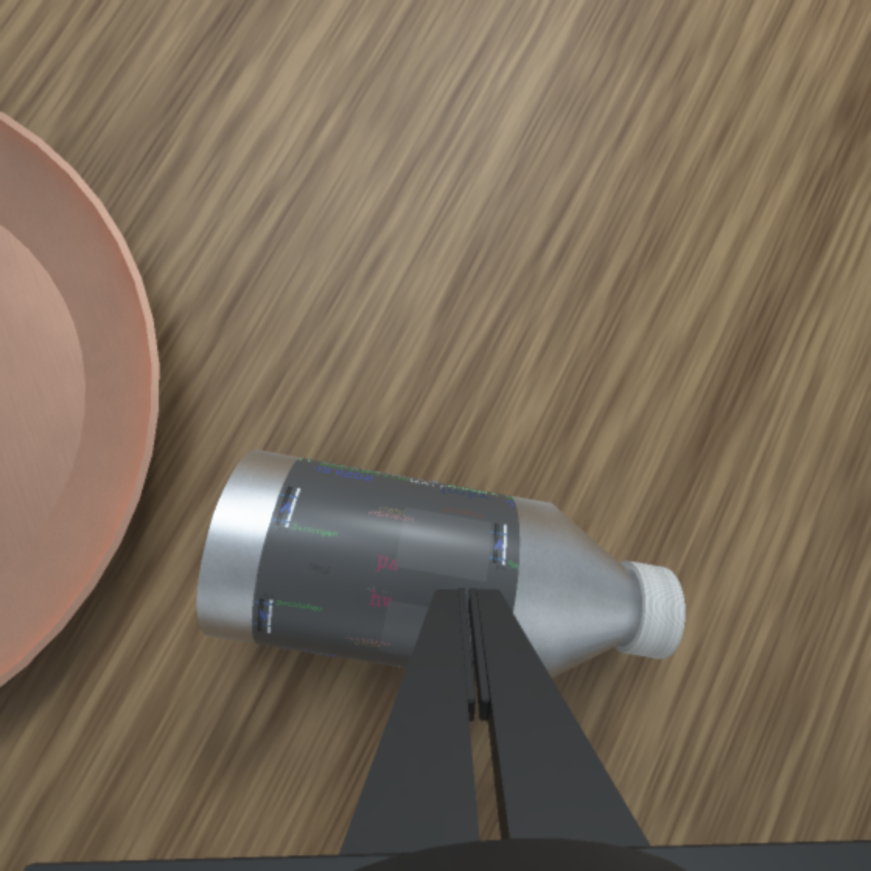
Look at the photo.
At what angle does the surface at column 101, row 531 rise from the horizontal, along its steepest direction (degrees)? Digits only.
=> 29
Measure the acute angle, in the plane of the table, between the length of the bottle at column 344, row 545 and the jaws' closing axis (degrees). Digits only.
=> 11
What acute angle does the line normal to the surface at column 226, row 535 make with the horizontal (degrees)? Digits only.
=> 81
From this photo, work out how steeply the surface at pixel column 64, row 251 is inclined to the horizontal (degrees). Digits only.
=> 21
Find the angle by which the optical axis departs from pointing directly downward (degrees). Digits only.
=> 7
